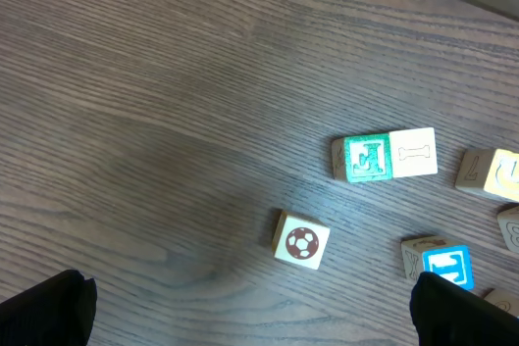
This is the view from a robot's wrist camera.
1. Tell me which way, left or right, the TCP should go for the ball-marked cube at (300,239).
right
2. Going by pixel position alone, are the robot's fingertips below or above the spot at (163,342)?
above
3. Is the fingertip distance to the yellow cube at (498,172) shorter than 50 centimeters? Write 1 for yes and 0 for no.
1
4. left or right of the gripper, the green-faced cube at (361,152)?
right
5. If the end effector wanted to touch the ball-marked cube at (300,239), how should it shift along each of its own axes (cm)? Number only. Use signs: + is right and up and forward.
(4.0, -5.7, 10.1)
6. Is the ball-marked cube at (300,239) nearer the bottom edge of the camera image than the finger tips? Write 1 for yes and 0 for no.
0
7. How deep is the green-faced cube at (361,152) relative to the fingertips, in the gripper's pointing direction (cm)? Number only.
12.4
